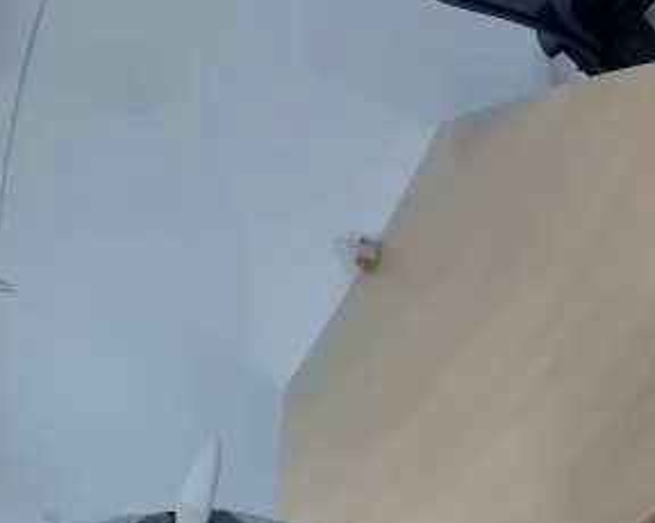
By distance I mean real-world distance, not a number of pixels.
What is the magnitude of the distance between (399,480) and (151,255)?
1055 millimetres

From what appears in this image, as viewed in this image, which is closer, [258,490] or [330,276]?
[330,276]

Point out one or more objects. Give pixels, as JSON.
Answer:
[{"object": "table", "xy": [587, 321]}]

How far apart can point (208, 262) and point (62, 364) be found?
908 millimetres

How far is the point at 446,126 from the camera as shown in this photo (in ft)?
3.358

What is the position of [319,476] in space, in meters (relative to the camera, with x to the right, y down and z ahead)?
(0.008, 0.424, 0.622)

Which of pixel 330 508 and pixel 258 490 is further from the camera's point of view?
pixel 258 490

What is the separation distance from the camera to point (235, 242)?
112.5 centimetres

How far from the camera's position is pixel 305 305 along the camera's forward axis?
3.861 ft

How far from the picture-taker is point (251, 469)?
1.340m

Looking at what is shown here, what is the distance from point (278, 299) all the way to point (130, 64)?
3.064ft

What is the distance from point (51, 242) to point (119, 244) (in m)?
0.332

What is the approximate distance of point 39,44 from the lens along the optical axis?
939 millimetres

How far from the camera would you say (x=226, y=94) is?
3.388ft

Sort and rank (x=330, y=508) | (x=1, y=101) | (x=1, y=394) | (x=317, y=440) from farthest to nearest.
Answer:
(x=1, y=394) > (x=1, y=101) > (x=317, y=440) > (x=330, y=508)

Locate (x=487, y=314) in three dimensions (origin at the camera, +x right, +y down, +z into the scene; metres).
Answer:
(0.222, 0.065, 0.489)

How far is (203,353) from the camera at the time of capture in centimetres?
120.5

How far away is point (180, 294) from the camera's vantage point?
115.5 cm
